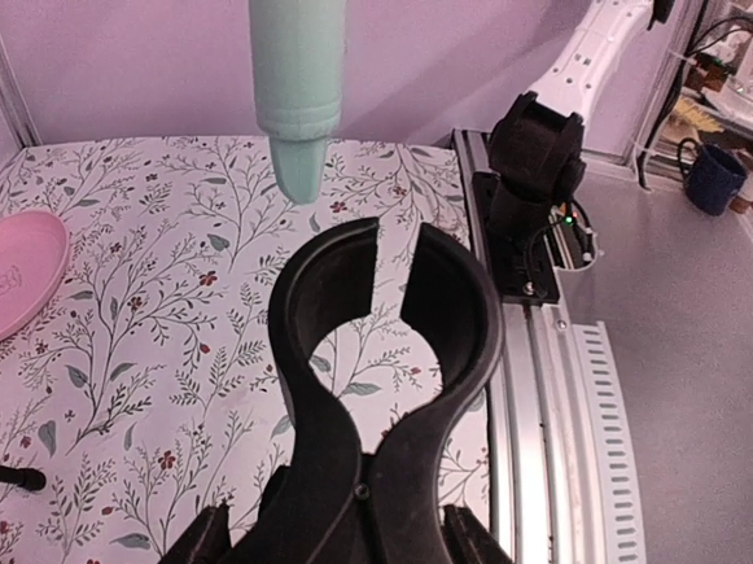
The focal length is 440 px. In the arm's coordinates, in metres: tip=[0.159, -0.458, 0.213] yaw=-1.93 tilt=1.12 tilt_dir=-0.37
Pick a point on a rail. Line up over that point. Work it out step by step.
Rail: at (533, 350)
Going straight down, the gripper lands at: (336, 529)
Gap right in the image: about 0.179 m
Gap up in the image: about 0.180 m
Image right, in the arm's axes = (cos(yaw), sin(yaw)) = (cos(-1.93), sin(-1.93)) = (-0.352, -0.936)
Image up, in the arm's axes = (-sin(yaw), cos(yaw)) = (0.936, -0.352)
Move = gap right * image right + gap up * image up = 0.179 * (-0.352, -0.936) + 0.180 * (0.936, -0.352) = (0.105, -0.231) m
New position = tip + move = (0.159, -0.458) + (0.105, -0.231) = (0.264, -0.689) m
Distance to move = sqrt(0.105^2 + (-0.231)^2) = 0.254 m
Already lined up (within 0.02 m)? 0.254 >= 0.02, so no
